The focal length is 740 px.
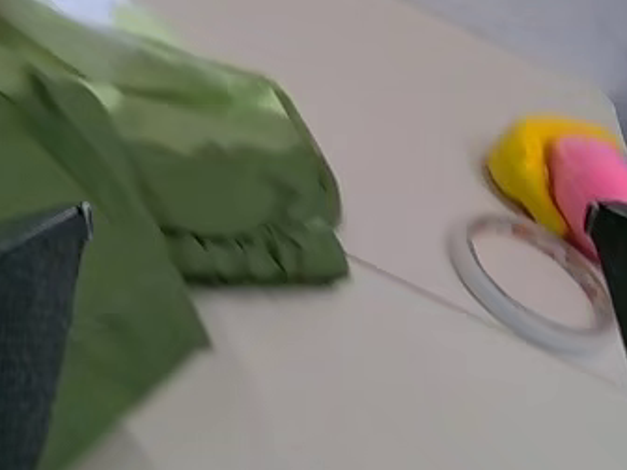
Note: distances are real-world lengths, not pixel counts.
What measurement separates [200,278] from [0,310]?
0.255m

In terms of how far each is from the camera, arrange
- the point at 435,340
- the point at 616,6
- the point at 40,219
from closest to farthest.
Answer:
the point at 40,219 < the point at 435,340 < the point at 616,6

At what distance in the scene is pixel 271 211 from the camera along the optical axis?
34.2 cm

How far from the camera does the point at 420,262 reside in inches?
14.99

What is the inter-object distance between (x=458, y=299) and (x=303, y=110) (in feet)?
0.481

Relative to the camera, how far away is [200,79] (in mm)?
340

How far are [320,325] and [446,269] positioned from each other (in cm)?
7.5

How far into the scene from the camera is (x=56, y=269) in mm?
92

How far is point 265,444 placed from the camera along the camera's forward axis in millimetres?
269

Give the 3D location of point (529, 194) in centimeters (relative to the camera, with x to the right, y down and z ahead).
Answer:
(13.5, -2.6, 47.0)

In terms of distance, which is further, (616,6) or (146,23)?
(616,6)

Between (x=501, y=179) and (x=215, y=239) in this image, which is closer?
(x=215, y=239)

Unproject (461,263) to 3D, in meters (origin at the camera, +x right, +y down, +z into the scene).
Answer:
(0.078, 0.015, 0.397)

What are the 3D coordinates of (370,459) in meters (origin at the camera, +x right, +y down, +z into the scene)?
(0.021, 0.084, 0.287)

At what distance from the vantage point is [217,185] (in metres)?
0.327

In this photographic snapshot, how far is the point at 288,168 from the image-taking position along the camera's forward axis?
34.0 cm

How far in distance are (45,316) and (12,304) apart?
0.011 meters

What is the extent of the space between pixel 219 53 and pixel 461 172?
0.563ft

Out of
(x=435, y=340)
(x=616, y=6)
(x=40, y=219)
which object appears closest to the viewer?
(x=40, y=219)

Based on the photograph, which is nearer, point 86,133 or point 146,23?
point 86,133

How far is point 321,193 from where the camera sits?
35.7 cm

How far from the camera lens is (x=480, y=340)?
37.4 cm

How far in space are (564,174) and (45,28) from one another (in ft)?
1.043
